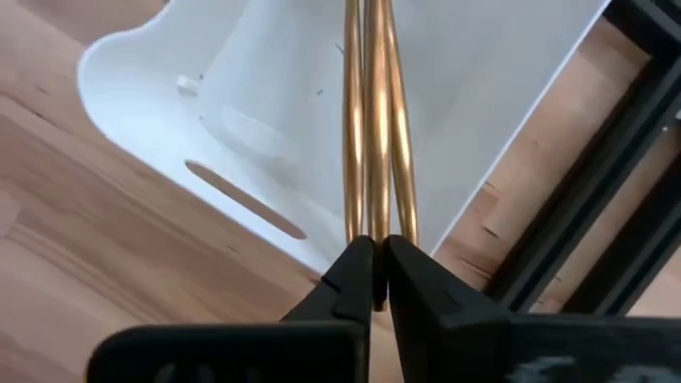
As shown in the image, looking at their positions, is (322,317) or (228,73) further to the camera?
(228,73)

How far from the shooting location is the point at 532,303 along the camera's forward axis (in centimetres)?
21.3

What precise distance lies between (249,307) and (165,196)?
8.5cm

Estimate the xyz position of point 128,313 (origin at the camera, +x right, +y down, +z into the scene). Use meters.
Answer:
(-0.134, 0.074, 0.209)

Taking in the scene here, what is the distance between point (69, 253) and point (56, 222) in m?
0.019

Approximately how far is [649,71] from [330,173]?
0.668 ft

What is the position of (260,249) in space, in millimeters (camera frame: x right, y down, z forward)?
(-53, 35, 211)

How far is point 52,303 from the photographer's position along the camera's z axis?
0.204 meters

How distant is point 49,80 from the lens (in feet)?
0.619

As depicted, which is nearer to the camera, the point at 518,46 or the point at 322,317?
the point at 322,317

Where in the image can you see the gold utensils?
(370, 117)

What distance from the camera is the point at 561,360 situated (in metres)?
0.035

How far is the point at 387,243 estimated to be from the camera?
98 millimetres

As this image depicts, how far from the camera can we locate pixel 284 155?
0.201m

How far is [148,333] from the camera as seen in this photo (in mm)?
34

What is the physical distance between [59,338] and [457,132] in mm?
270

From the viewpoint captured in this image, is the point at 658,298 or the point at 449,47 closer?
the point at 449,47

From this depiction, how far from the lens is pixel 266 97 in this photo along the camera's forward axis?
0.196 meters
